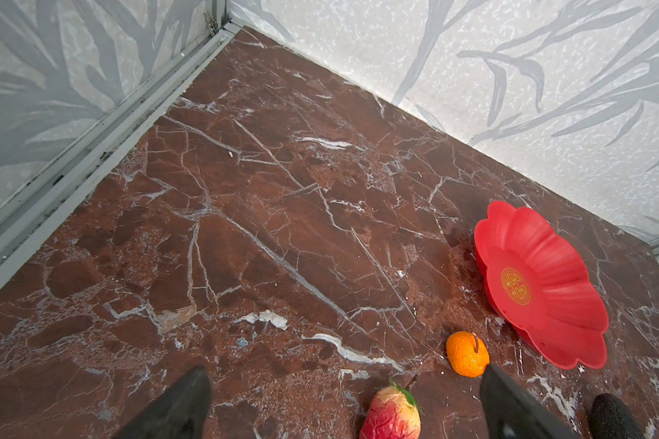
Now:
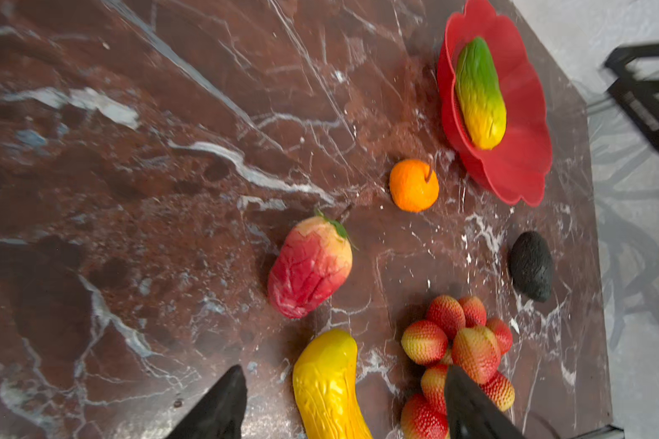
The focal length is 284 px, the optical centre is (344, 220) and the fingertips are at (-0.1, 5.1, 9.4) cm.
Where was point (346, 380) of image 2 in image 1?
out of view
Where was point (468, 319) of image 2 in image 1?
out of view
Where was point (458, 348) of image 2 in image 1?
out of view
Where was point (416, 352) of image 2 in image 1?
out of view
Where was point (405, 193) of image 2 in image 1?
[459, 362]
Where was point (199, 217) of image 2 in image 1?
[316, 386]
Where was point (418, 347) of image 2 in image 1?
out of view
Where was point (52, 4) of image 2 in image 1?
[256, 269]
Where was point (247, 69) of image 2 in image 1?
[343, 281]
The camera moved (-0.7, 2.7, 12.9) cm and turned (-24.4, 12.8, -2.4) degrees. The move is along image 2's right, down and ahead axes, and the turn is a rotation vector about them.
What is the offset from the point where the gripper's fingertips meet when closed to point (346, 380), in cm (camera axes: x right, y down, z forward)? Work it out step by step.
In image 1: out of view, so can't triangulate
Estimated depth ≈ 18.8 cm
Right of the camera ≈ 0.1 cm
Down from the camera ≈ 9.9 cm
Offset = (right, down, depth) − fingertips = (0.1, 9.9, 18.8) − (-0.1, 5.1, 9.4) = (0.2, 4.8, 9.4) cm
Between the fingers? no
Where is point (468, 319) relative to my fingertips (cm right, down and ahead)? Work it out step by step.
In image 1: out of view, so can't triangulate
Estimated depth ≈ 29.2 cm
Right of the camera ≈ 12.8 cm
Down from the camera ≈ 9.5 cm
Offset = (right, down, depth) − fingertips = (12.8, 9.5, 29.2) − (-0.1, 5.1, 9.4) = (12.9, 4.4, 19.8) cm
Between the fingers? no
